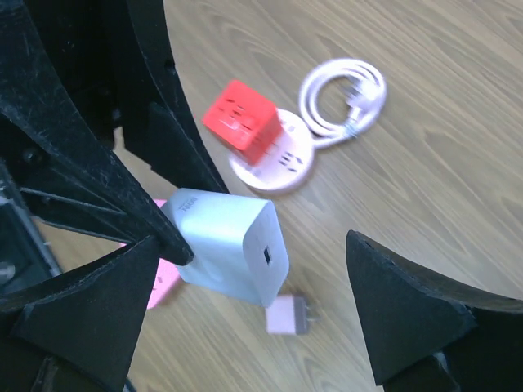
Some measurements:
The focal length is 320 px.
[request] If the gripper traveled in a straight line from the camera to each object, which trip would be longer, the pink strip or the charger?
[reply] the pink strip
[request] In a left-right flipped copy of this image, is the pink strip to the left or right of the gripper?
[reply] right
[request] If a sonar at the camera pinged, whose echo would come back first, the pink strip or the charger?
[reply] the charger
